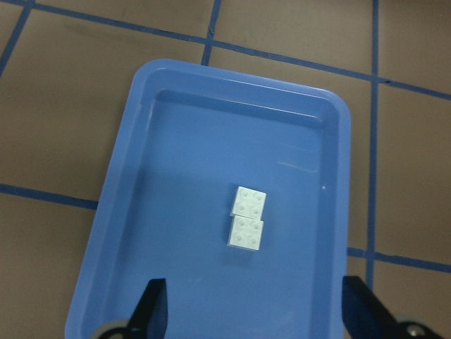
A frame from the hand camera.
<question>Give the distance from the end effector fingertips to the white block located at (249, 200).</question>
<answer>202 millimeters from the fingertips.</answer>
